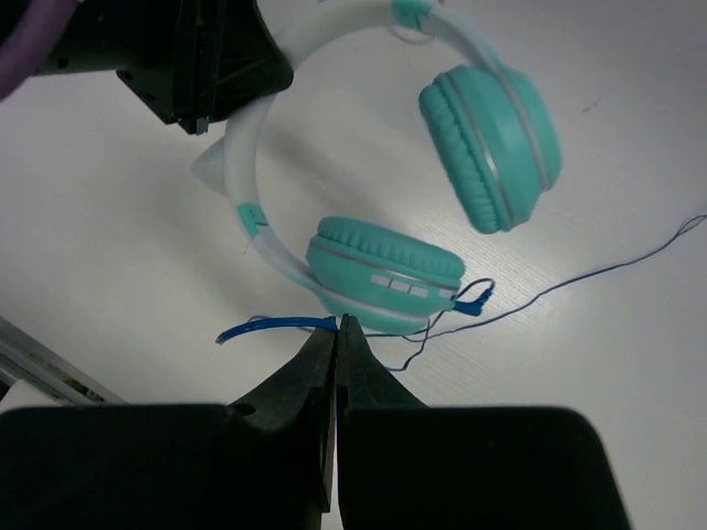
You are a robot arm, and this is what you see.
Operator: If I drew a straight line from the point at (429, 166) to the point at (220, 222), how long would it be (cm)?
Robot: 21.9 cm
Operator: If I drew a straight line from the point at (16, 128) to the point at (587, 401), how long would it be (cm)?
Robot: 63.6 cm
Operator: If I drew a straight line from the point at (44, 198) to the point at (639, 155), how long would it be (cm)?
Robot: 61.3 cm
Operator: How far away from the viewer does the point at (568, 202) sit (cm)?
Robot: 44.8 cm
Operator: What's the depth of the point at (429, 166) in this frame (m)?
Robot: 0.447 m
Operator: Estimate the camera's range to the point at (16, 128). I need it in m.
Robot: 0.438 m
